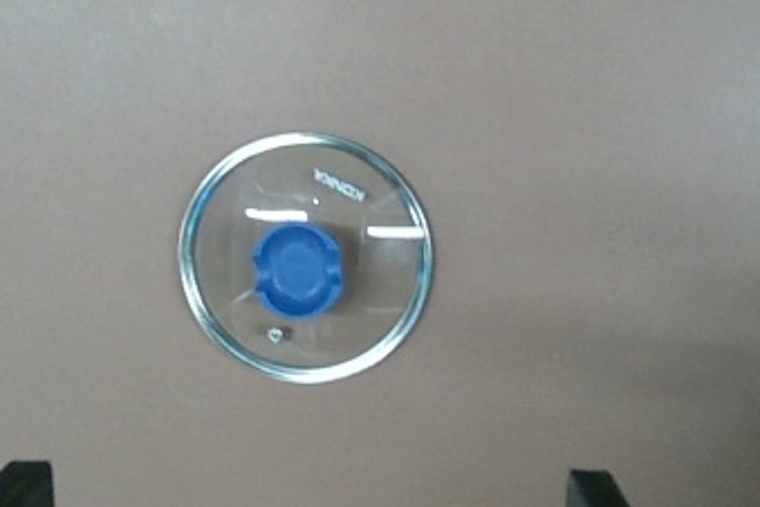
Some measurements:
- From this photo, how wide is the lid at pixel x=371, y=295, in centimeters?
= 17
